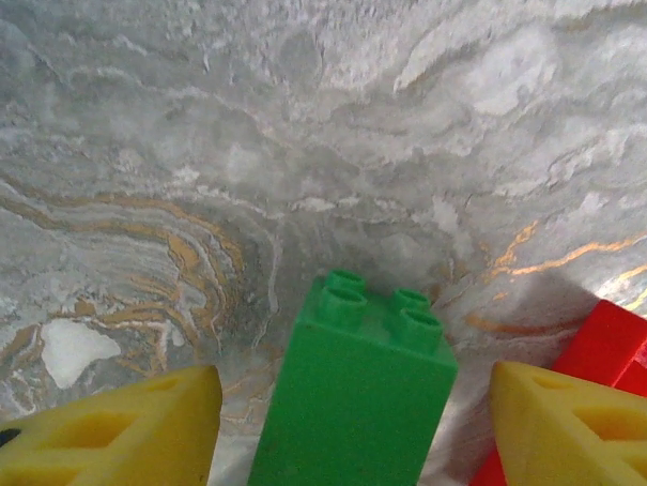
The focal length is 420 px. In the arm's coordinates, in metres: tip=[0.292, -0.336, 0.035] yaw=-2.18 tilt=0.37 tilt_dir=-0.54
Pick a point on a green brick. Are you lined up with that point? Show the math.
Green brick: pixel (367, 378)
Where the gripper would land: (353, 387)
Offset right in the image ≈ 0.003 m
Offset up in the image ≈ 0.007 m
Image right, in the arm's axes = (cos(yaw), sin(yaw)) = (cos(-2.18), sin(-2.18)) = (-0.572, -0.820)
Image up, in the arm's axes = (-sin(yaw), cos(yaw)) = (0.820, -0.572)
Move = offset right × image right + offset up × image up = 0.003 × (-0.572, -0.820) + 0.007 × (0.820, -0.572) = (0.004, -0.006) m
New position = tip + move = (0.292, -0.336) + (0.004, -0.006) = (0.296, -0.342) m
Length of the move = √(0.004² + (-0.006)²) = 0.007 m
Lined up (within 0.02 m)? 0.007 < 0.02, so yes
